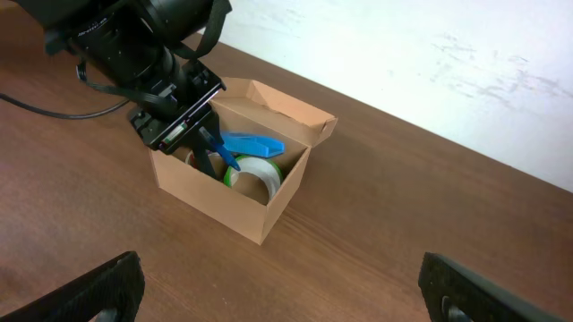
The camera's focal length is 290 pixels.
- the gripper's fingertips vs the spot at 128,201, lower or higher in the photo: lower
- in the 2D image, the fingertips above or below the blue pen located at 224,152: below
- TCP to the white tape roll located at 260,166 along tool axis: 34.1 cm
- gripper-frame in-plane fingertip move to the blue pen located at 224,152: 8.3 cm left / 8.4 cm down
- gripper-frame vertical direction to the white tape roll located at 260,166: down
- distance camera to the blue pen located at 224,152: 39.6 cm
